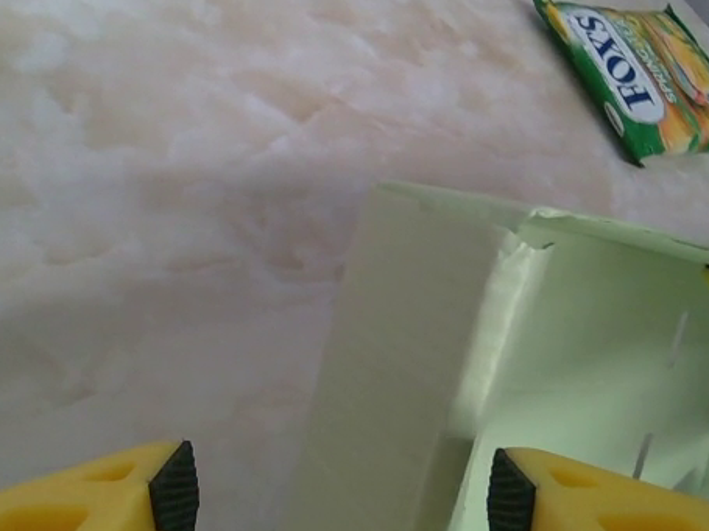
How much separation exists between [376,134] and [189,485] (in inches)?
8.63

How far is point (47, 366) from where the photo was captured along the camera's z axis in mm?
171

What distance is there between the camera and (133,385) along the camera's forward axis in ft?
0.588

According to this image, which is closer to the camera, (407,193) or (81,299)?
(407,193)

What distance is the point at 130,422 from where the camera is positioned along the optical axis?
0.570 ft

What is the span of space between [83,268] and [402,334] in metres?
0.133

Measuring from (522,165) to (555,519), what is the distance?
0.905 feet

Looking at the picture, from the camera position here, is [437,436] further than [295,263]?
No

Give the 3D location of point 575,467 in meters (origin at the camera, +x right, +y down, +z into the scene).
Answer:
(0.030, 0.027, 0.084)

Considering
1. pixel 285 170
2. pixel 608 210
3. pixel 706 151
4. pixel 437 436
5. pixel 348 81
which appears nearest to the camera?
pixel 437 436

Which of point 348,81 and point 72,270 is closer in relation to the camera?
point 72,270

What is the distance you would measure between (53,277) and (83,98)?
7.7 cm

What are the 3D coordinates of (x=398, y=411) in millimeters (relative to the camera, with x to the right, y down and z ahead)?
(7, 23, 96)

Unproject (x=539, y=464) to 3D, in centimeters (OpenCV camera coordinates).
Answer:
(2.5, 2.7, 8.4)

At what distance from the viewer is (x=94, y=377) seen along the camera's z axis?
0.175 m

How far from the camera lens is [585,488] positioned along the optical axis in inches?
3.04

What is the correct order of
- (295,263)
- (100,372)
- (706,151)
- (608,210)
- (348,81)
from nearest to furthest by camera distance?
(100,372)
(295,263)
(348,81)
(608,210)
(706,151)

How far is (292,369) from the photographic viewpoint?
20.5 cm

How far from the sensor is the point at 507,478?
87 mm

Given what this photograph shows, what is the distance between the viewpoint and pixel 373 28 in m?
0.332

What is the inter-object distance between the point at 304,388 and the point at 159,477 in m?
0.126

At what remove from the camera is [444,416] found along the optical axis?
0.090 m

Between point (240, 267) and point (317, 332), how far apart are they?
0.117 feet
